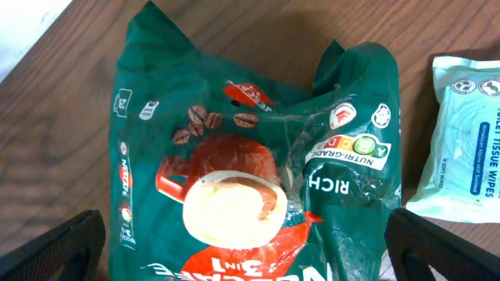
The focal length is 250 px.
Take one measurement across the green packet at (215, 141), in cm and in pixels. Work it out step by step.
Actual size ≈ 16.9 cm
Edges: (109, 141), (399, 143)
Apparent size = sqrt((399 - 109)^2 + (143 - 141)^2) = 290 px
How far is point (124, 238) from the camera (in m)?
0.16
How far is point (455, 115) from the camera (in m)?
0.18
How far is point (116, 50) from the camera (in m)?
0.24
